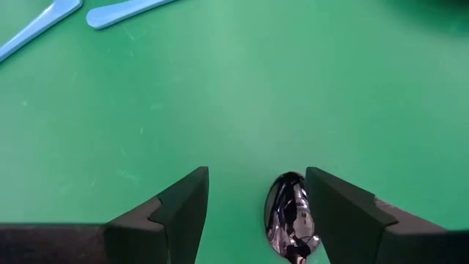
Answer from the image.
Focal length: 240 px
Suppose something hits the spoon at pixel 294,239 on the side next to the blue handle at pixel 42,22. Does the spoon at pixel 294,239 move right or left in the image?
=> Right
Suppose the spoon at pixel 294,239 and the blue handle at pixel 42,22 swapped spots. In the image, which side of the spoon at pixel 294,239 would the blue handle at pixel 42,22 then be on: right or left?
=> Right
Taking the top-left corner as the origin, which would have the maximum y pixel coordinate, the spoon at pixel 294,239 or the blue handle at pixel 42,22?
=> The spoon
